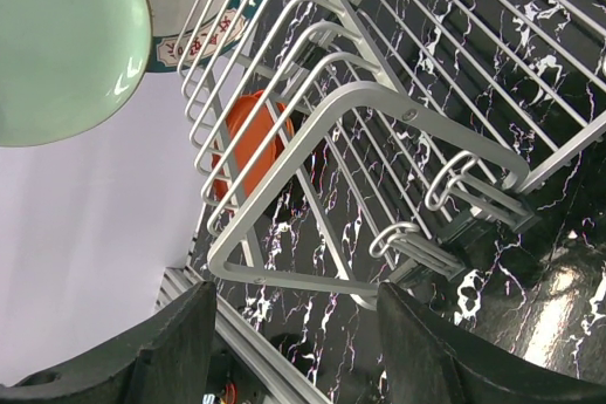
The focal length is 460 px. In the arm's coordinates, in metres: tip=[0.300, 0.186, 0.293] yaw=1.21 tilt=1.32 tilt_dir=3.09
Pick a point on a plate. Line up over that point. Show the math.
Plate: pixel (50, 19)
Where the gripper would land: (604, 331)
Error right in the image ≈ -0.205 m
Error up in the image ≈ 0.218 m
Image right, in the arm's axes = (cos(yaw), sin(yaw)) = (cos(1.21), sin(1.21)) = (0.353, 0.936)
Image up, in the arm's axes = (-sin(yaw), cos(yaw)) = (-0.936, 0.353)
Move = error right * image right + error up * image up = -0.205 * (0.353, 0.936) + 0.218 * (-0.936, 0.353) = (-0.276, -0.115) m
Goal = tip + move = (0.300, 0.186) + (-0.276, -0.115) = (0.024, 0.071) m
Distance to move = sqrt((-0.276)^2 + (-0.115)^2) = 0.299 m
Already lined up (within 0.02 m)? 0.299 >= 0.02, so no
